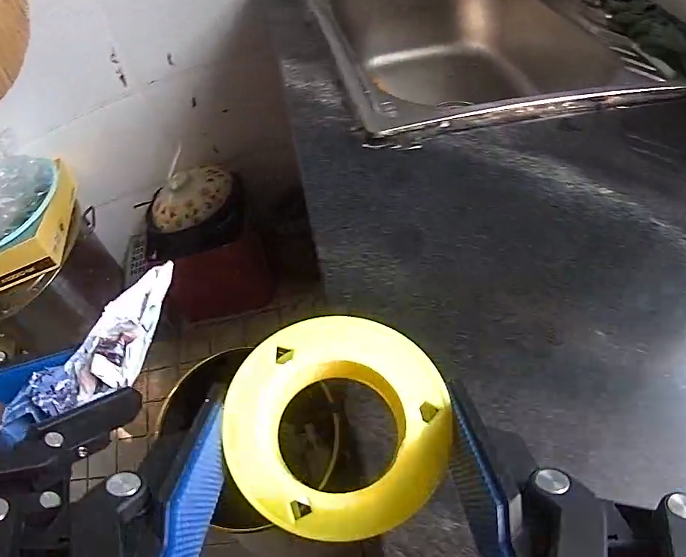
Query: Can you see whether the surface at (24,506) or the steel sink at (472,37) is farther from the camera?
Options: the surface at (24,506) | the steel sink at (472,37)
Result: the steel sink at (472,37)
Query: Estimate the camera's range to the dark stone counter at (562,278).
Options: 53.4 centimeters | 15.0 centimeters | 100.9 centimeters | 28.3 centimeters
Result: 28.3 centimeters
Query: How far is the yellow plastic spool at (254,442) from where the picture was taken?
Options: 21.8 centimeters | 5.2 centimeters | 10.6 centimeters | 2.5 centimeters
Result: 10.6 centimeters
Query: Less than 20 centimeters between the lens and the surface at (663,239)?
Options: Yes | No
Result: No
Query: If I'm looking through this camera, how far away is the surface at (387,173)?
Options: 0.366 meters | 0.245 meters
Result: 0.366 meters
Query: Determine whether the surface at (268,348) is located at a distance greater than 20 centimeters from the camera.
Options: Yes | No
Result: No
